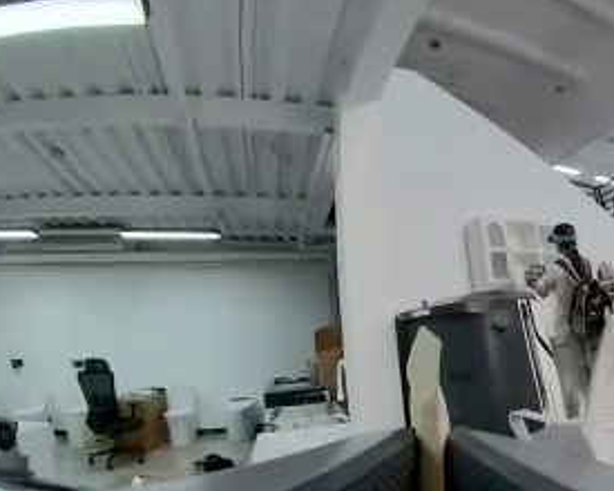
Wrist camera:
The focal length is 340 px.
Relative to the camera, the surface at (496, 157) sits at a depth of 3.10 m.
The surface at (411, 262) sits 2.61 m from the camera.
In the comparison between the surface at (208, 447) and the surface at (423, 204), the closer to the camera is the surface at (423, 204).
Along the viewing axis, the surface at (574, 79) lies beyond the surface at (199, 135) by 1.91 m.
The z-distance from the camera to the surface at (324, 347) is 2.72 m.
The actual distance between the surface at (208, 447) and the surface at (496, 157) is close to 4.81 m.
The 3D distance between the surface at (423, 204) and the surface at (199, 135) comes to 1.95 m.
